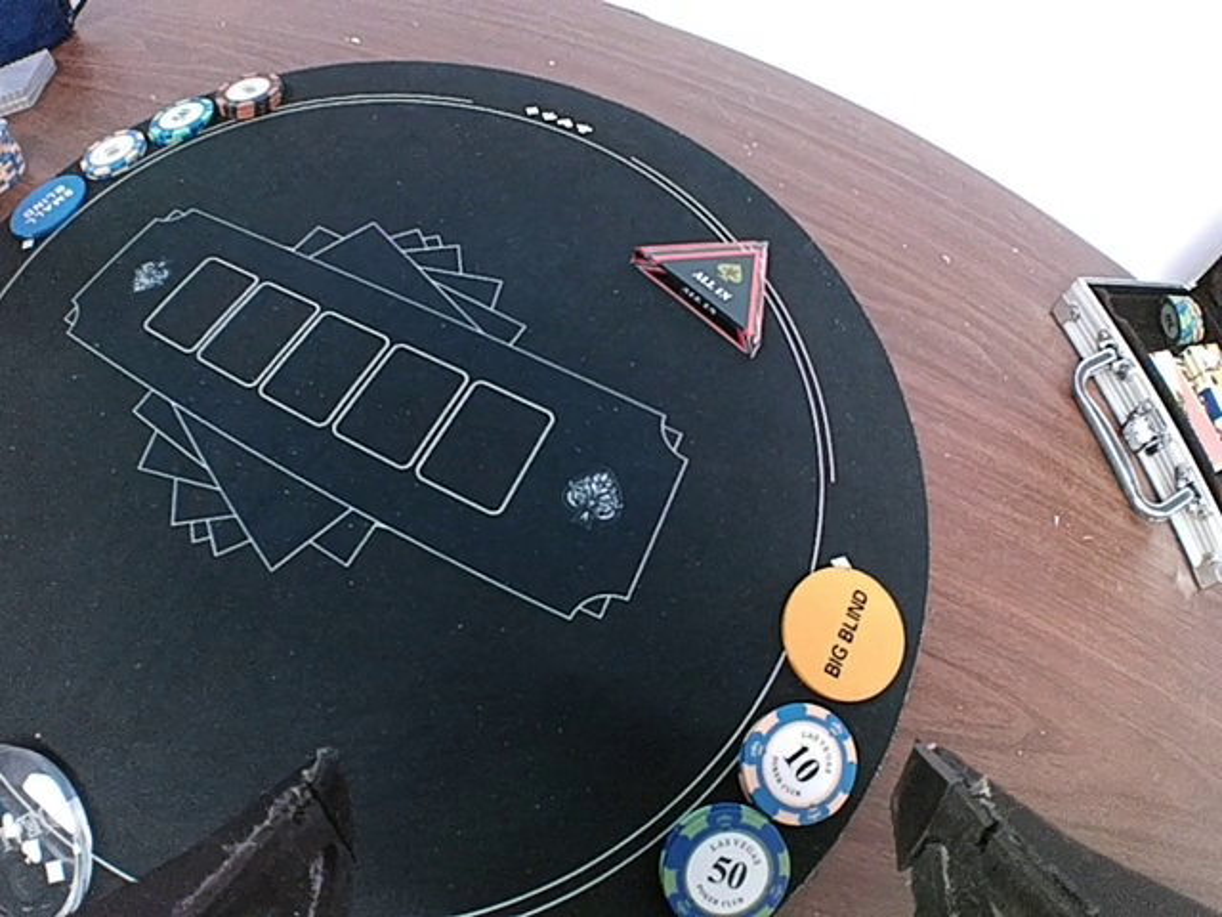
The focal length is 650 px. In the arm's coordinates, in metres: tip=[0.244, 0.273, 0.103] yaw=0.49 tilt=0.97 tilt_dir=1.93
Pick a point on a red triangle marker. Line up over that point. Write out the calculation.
Red triangle marker: pixel (718, 277)
Where the gripper would land: (573, 803)
Error right in the picture ≈ 0.058 m
Error up in the picture ≈ 0.209 m
Picture right, in the arm's axes = (cos(yaw), sin(yaw)) = (cos(0.49), sin(0.49)) = (0.882, 0.471)
Picture up, in the arm's axes = (-sin(yaw), cos(yaw)) = (-0.471, 0.882)
Move = error right × picture right + error up × picture up = 0.058 × (0.882, 0.471) + 0.209 × (-0.471, 0.882) = (-0.047, 0.212) m
Goal = tip + move = (0.244, 0.273) + (-0.047, 0.212) = (0.197, 0.485) m
Distance to move = √((-0.047)² + 0.212²) = 0.217 m
Already lined up (within 0.02 m)? 0.217 ≥ 0.02, so no
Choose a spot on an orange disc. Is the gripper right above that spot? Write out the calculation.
Orange disc: pixel (842, 625)
Where the gripper would land: (573, 803)
Error right in the picture ≈ 0.092 m
Error up in the picture ≈ 0.056 m
Picture right, in the arm's axes = (cos(yaw), sin(yaw)) = (cos(0.49), sin(0.49)) = (0.882, 0.471)
Picture up, in the arm's axes = (-sin(yaw), cos(yaw)) = (-0.471, 0.882)
Move = error right × picture right + error up × picture up = 0.092 × (0.882, 0.471) + 0.056 × (-0.471, 0.882) = (0.055, 0.093) m
Goal = tip + move = (0.244, 0.273) + (0.055, 0.093) = (0.299, 0.366) m
Distance to move = √(0.055² + 0.093²) = 0.108 m
Lined up (within 0.02 m)? 0.108 ≥ 0.02, so no
